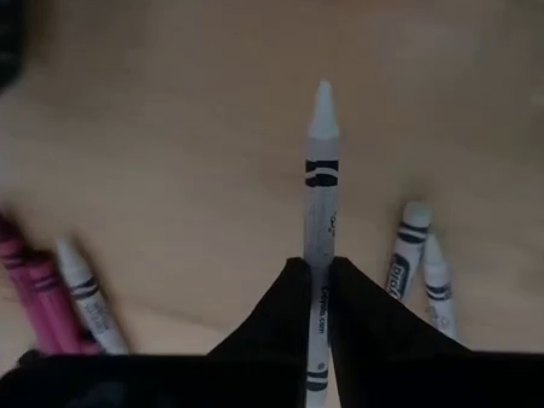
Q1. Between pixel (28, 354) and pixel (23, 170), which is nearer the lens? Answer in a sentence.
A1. Pixel (23, 170) is closer to the camera.

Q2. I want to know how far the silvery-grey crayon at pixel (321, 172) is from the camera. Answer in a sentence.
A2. I'd estimate 3.8 inches.

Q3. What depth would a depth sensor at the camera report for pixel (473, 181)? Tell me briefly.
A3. Estimated at 4.7 inches.

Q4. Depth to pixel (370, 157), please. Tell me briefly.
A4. 4.7 inches from the camera.

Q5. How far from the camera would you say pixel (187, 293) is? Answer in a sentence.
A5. The camera is 6.0 inches from pixel (187, 293).

